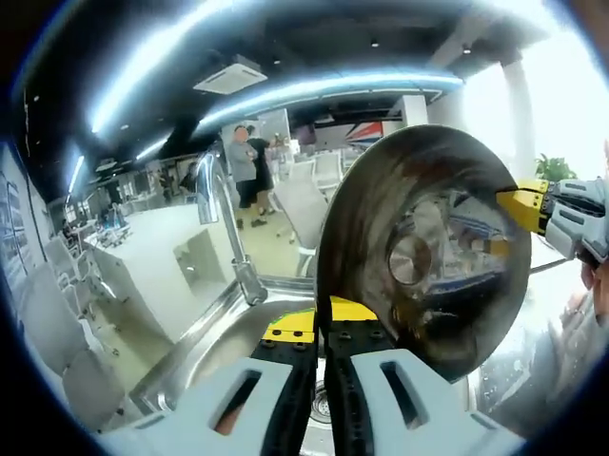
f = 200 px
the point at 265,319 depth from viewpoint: 0.394 m.
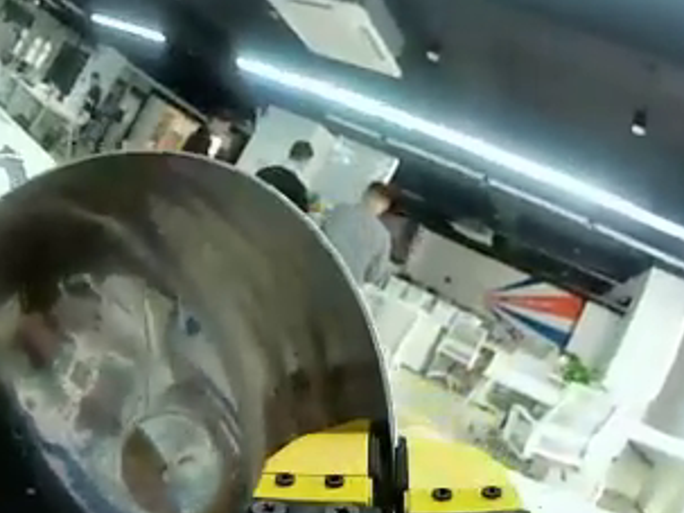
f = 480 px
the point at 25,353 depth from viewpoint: 0.155 m.
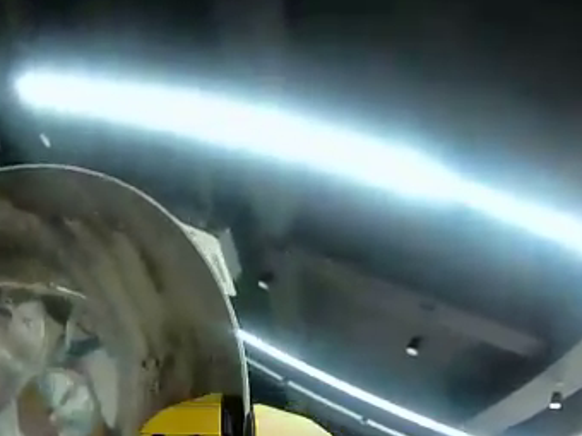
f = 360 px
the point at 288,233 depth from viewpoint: 3.044 m.
